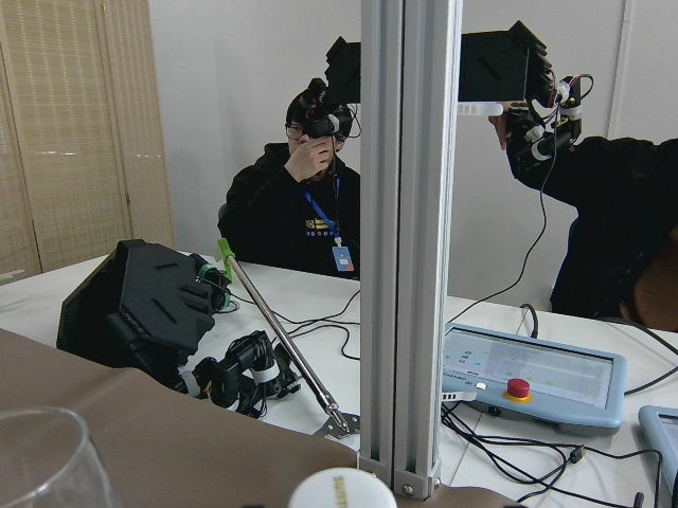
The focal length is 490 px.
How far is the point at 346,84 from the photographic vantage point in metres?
1.029

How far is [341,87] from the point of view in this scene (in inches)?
40.86

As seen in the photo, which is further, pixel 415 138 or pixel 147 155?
pixel 147 155

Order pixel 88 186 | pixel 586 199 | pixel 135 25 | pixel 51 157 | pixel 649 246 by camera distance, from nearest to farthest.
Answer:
1. pixel 649 246
2. pixel 586 199
3. pixel 51 157
4. pixel 88 186
5. pixel 135 25

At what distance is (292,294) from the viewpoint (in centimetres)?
115.6

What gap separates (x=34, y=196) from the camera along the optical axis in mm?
1839

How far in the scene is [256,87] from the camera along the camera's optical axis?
8.681 feet

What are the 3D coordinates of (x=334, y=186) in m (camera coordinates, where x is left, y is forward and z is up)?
(0.017, 1.343, 0.180)

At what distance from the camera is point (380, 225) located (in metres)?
0.366

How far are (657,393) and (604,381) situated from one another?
9.4 centimetres

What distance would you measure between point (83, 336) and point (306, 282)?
59.8 cm

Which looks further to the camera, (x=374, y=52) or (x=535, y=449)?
(x=535, y=449)

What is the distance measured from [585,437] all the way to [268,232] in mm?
917

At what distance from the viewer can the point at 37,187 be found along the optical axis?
6.047 ft

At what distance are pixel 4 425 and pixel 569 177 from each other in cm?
129.5

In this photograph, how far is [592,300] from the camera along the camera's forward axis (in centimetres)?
125.4

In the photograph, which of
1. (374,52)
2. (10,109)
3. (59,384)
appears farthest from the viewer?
(10,109)

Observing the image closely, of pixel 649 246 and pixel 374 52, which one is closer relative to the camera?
pixel 374 52

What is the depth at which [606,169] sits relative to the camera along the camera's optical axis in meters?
1.211

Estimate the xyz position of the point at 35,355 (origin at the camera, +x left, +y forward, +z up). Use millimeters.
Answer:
(413, 662, -139)

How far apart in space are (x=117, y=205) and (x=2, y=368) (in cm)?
165.5

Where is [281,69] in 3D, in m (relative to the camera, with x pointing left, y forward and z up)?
(0.308, 2.557, 0.957)

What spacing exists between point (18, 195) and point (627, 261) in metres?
1.973
